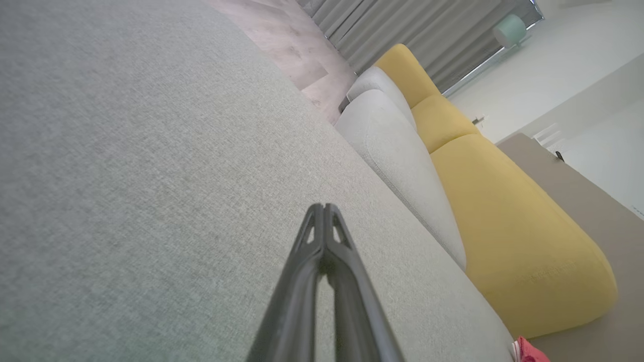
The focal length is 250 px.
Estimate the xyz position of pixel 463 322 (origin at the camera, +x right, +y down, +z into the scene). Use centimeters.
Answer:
(20.2, 18.7, 34.3)

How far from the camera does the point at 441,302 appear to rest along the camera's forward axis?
320mm

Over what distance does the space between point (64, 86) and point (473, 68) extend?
3910 mm

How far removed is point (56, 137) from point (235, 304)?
12.8 centimetres

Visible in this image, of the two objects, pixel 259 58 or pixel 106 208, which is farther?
pixel 259 58

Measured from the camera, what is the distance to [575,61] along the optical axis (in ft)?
5.577

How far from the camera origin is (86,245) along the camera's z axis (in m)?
0.108

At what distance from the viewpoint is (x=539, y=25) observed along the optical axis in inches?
103.88

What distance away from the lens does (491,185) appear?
102.9 centimetres

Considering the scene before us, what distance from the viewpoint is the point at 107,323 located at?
3.97 inches

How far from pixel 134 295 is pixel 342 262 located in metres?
0.105

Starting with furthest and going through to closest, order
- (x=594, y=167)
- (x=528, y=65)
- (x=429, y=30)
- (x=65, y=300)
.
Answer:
(x=429, y=30), (x=528, y=65), (x=594, y=167), (x=65, y=300)

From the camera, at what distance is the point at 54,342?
0.088 meters

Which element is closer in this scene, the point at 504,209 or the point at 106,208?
the point at 106,208

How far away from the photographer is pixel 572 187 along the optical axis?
108.0cm

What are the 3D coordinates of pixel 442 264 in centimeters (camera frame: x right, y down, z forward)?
(20.4, 12.4, 41.2)

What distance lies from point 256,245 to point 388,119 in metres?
0.909
